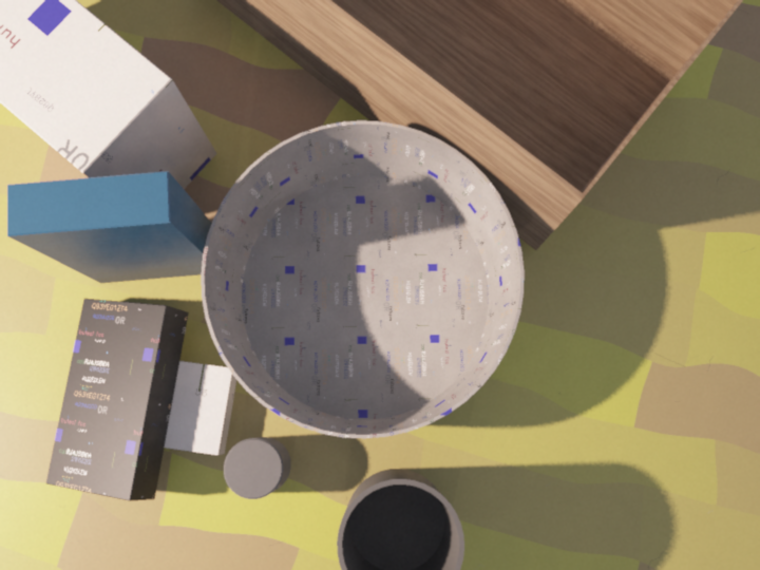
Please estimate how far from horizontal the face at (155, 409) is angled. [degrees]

70

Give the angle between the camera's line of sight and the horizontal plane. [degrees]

80

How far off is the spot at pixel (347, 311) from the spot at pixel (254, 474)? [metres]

0.14

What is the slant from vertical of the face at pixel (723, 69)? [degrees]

90

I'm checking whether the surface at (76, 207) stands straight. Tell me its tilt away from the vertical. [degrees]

90

